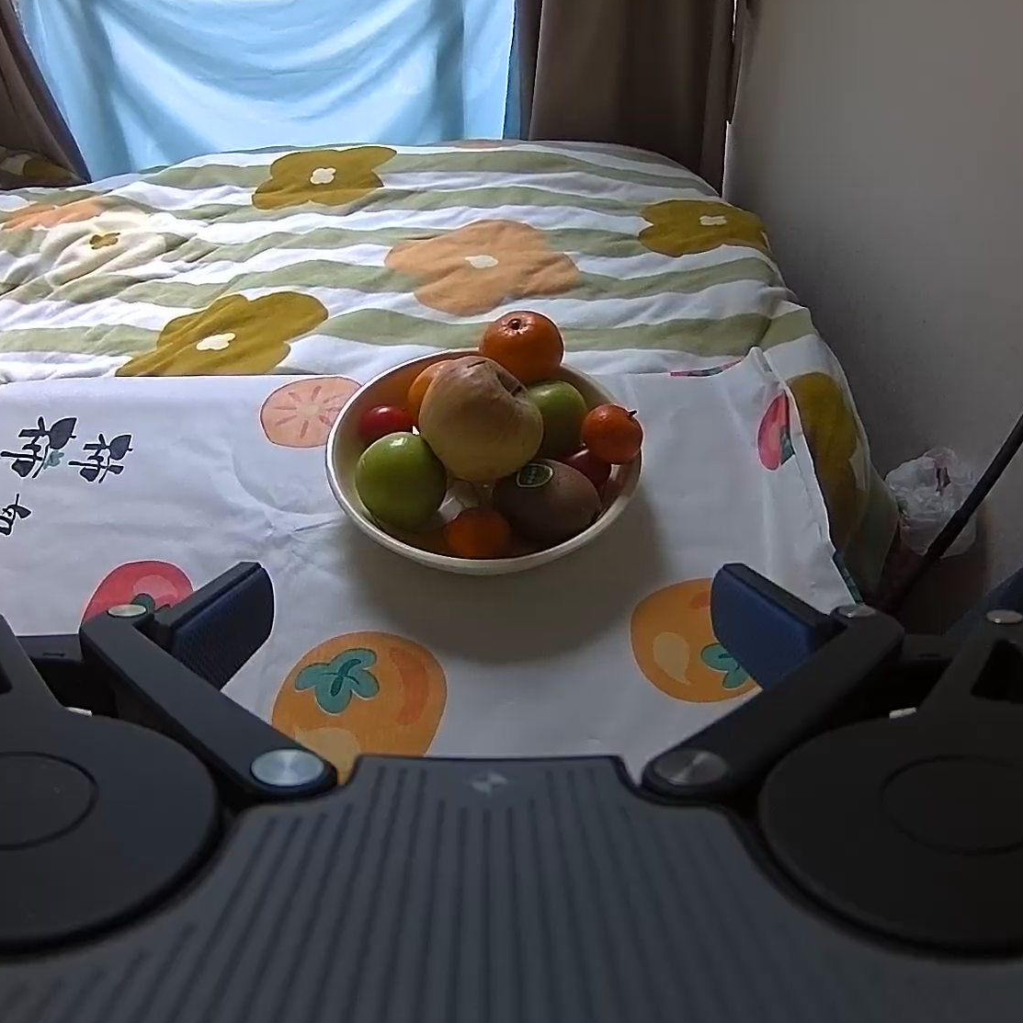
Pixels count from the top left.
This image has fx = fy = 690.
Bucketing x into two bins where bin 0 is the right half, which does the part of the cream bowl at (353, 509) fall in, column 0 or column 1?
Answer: column 1
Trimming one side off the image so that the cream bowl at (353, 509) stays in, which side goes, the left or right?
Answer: right
